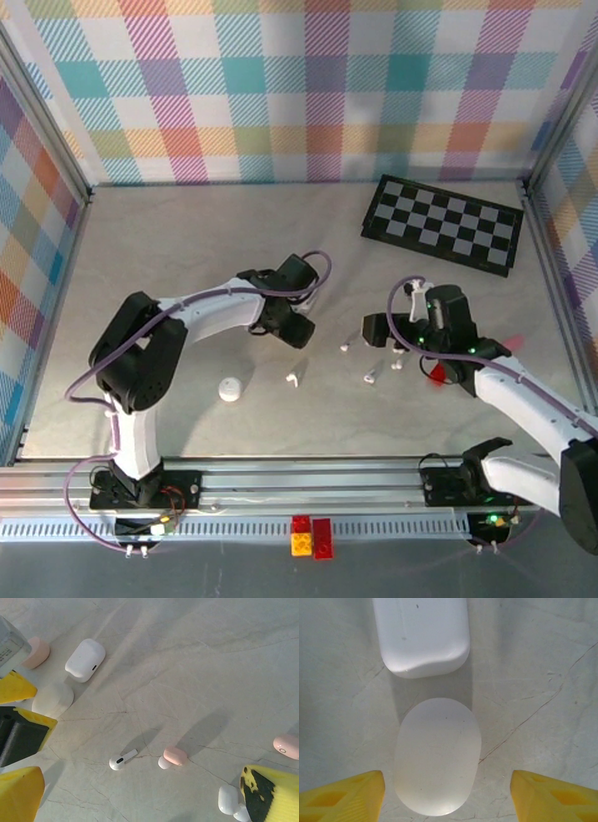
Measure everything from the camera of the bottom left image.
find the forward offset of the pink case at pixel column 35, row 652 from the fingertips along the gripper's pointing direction Estimated 0.245 meters.
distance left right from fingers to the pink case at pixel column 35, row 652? That's 0.164 meters left.
